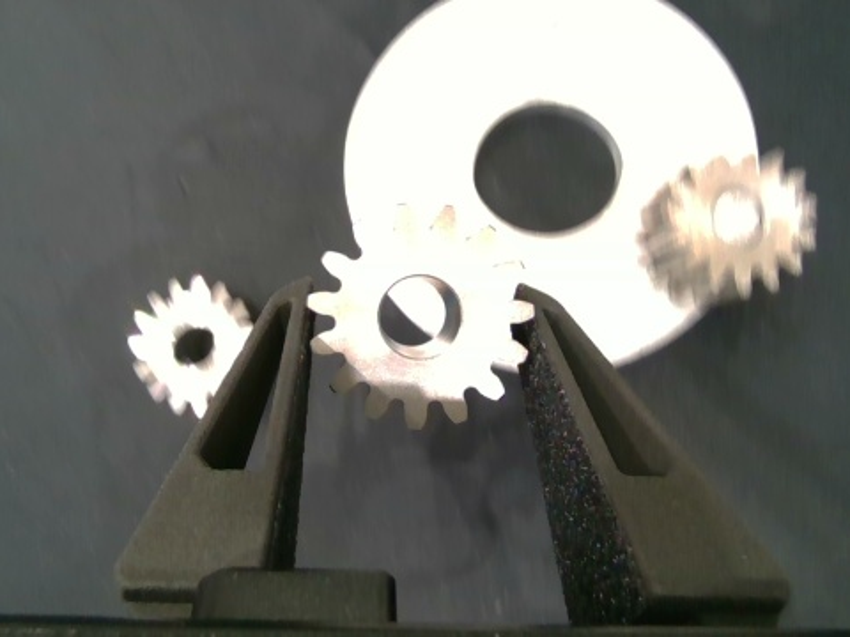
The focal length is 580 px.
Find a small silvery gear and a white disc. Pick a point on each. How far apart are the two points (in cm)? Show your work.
Small silvery gear: pixel (728, 218), depth ≈ 16.5 cm
White disc: pixel (610, 59), depth ≈ 20.2 cm
Difference in the image plane ≈ 6.6 cm
Depth difference = 20.2 − 16.5 = 3.7 cm
Distance = √(difference in the image plane² + depth difference²) = √(6.6² + 3.7²) = 7.6 cm
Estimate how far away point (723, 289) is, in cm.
17.1
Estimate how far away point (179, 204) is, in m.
0.216
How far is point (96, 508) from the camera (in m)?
0.208
